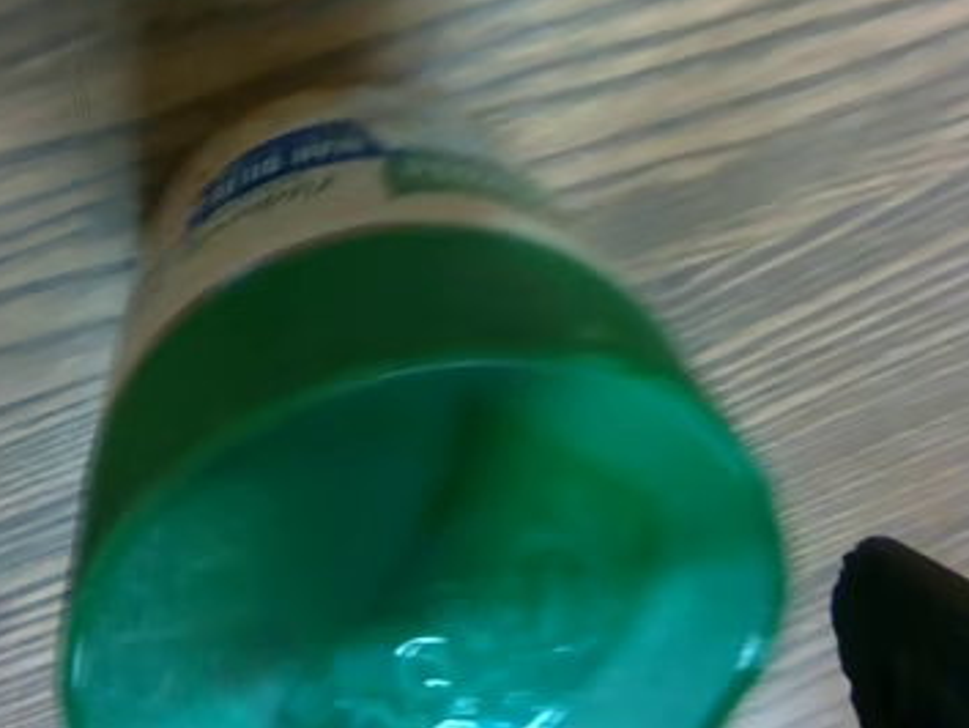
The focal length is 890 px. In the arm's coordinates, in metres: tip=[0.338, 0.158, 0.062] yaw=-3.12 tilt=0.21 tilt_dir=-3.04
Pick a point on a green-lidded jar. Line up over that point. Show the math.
Green-lidded jar: pixel (422, 452)
Going straight down, the gripper lands at: (411, 582)
Offset right in the image ≈ -0.002 m
Offset up in the image ≈ 0.028 m
Image right, in the arm's axes = (cos(yaw), sin(yaw)) = (cos(-3.12), sin(-3.12)) = (-1.000, -0.022)
Image up, in the arm's axes = (-sin(yaw), cos(yaw)) = (0.022, -1.000)
Move = offset right × image right + offset up × image up = -0.002 × (-1.000, -0.022) + 0.028 × (0.022, -1.000) = (0.003, -0.028) m
Target = tip + move = (0.338, 0.158) + (0.003, -0.028) = (0.341, 0.130) m
Length of the move = √(0.003² + (-0.028)²) = 0.028 m
Lined up before moving (within 0.02 m)? 0.028 ≥ 0.02, so no
